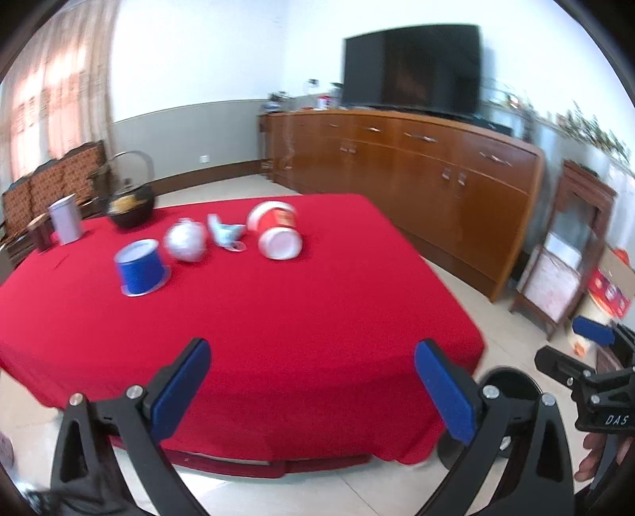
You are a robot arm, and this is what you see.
depth of the surface at x=238, y=228 (inches) = 16.2
the surface at x=368, y=99 camera distance (inches) = 56.9
closer to viewer the surface at x=512, y=213 vs the surface at x=366, y=264 = surface at x=366, y=264
the surface at x=410, y=235 vs the surface at x=484, y=149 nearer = surface at x=484, y=149
